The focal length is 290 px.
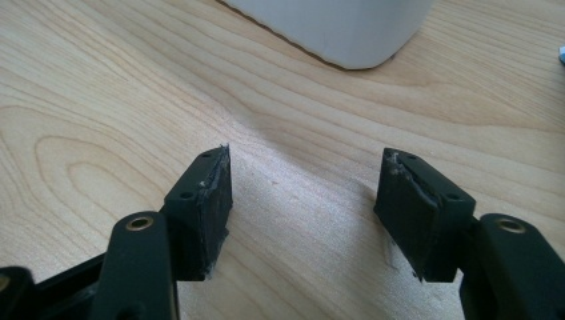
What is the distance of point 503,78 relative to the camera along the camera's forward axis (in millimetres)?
140

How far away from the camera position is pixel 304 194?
11.0 cm

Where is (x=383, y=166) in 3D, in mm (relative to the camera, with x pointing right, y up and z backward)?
(32, -2, -90)

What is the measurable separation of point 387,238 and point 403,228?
0.080 feet

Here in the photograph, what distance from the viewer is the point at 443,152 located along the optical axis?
0.391ft

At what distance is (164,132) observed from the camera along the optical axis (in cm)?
12.3

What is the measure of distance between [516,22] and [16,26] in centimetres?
27.5

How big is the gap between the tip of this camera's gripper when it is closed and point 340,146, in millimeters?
21

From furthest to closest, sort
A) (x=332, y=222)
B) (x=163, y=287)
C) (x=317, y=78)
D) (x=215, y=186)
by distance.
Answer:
(x=317, y=78) > (x=332, y=222) > (x=215, y=186) > (x=163, y=287)

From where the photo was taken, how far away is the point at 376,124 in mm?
126

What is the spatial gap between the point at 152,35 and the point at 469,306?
173 millimetres

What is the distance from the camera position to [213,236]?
0.244ft

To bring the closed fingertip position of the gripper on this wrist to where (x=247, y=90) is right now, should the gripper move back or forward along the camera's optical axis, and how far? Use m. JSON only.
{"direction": "forward", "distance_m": 0.022}

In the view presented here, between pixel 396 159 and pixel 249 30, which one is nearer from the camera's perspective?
pixel 396 159

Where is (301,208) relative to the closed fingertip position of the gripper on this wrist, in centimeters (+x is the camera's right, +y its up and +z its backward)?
(-0.1, -1.1, 0.6)

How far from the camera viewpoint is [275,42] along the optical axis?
0.496 feet

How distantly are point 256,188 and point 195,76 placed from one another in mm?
66

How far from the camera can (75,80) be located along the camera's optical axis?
137mm

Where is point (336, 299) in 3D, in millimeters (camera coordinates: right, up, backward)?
(17, -45, -92)

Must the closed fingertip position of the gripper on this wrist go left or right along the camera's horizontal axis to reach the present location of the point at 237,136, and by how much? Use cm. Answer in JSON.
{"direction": "left", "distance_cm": 2.7}

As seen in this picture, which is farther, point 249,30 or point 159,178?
point 249,30

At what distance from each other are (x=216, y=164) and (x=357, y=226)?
0.055 m

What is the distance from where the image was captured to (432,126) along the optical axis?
12.6 centimetres

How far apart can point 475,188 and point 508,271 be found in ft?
0.230

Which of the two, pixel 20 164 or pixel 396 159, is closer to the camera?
pixel 396 159

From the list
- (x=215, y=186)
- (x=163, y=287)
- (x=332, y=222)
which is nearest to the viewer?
(x=163, y=287)

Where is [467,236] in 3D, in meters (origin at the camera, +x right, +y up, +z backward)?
(0.042, -0.018, -0.066)
